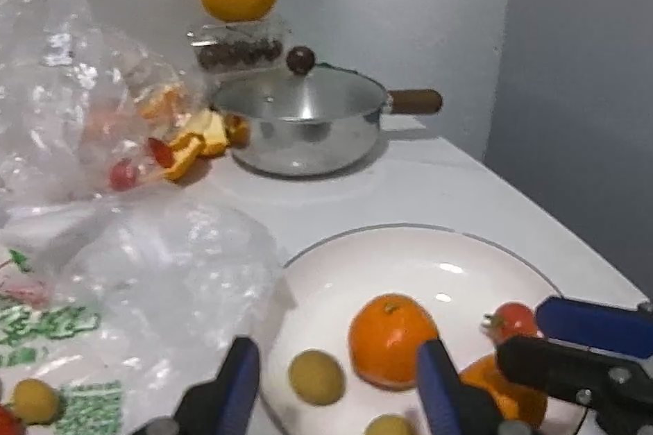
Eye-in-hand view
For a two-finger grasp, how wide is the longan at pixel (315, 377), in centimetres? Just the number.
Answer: 2.7
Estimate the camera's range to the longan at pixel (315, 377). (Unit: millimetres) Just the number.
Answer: 189
